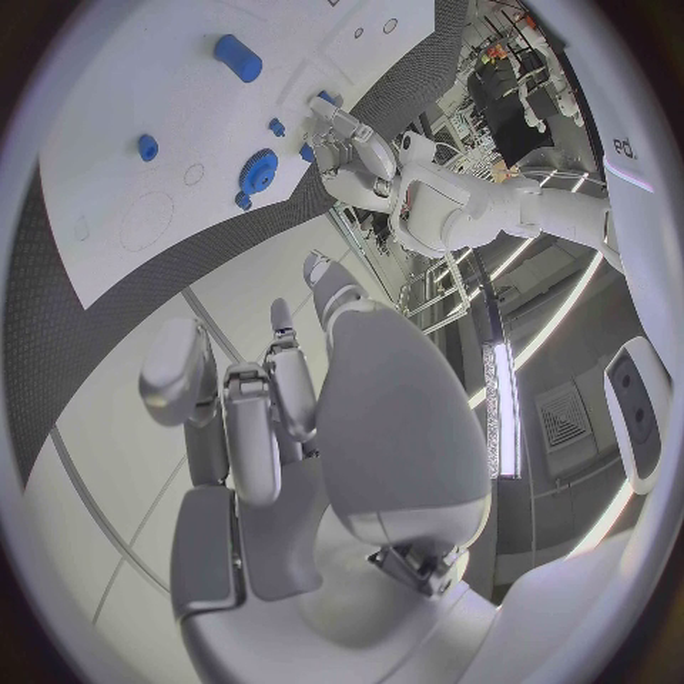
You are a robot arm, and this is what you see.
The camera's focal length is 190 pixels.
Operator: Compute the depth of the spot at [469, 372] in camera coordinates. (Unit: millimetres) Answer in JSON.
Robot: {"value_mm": 2296}
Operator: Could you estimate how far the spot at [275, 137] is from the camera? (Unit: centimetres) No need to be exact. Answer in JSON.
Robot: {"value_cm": 20}
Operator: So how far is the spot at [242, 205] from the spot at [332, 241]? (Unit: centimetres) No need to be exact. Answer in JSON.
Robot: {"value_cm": 118}
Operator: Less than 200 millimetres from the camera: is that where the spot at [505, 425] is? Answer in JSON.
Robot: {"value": false}
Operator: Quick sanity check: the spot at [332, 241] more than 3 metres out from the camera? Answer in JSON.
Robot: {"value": false}
